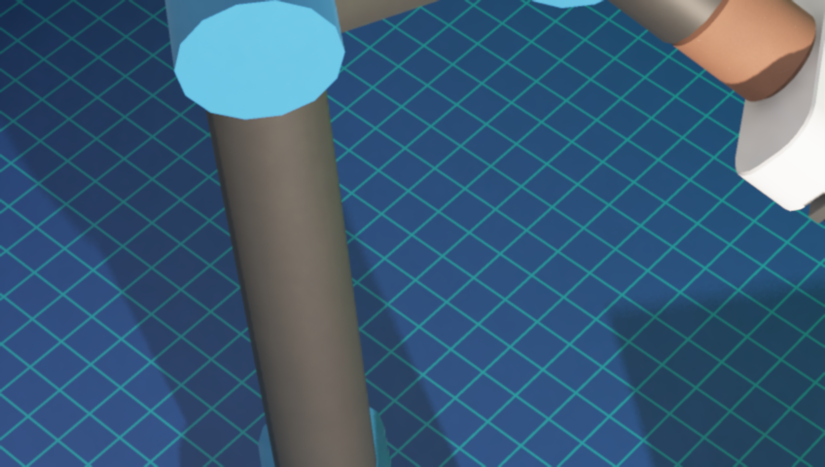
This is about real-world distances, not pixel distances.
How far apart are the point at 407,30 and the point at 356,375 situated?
461 millimetres

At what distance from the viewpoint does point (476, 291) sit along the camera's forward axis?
1.34 meters

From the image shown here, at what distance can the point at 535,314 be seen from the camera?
1.33 metres

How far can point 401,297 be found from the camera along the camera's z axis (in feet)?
4.39

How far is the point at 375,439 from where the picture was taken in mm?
1123

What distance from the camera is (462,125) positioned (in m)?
1.42

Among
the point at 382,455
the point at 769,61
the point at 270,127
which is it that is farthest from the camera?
the point at 382,455

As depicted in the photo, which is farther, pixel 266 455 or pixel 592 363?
pixel 592 363

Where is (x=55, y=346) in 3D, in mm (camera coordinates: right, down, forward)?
(-189, 60, 1313)

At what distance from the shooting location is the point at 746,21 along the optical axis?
38.52 inches

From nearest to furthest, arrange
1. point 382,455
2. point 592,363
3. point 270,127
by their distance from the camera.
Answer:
point 270,127 < point 382,455 < point 592,363

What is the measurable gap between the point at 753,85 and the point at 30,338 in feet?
1.58

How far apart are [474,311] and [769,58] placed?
0.38 m

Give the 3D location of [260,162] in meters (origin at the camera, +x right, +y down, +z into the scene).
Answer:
(-0.056, -0.026, 0.910)

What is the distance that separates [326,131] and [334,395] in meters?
0.15

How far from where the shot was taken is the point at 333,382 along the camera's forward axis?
102.5 centimetres

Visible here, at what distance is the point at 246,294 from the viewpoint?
988 mm

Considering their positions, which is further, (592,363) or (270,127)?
(592,363)

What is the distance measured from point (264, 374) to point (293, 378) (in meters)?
0.02

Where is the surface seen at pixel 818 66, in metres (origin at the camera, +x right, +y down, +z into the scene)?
(0.161, -0.066, 0.981)

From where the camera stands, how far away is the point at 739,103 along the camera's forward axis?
1.43m

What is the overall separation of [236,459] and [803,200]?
1.310ft
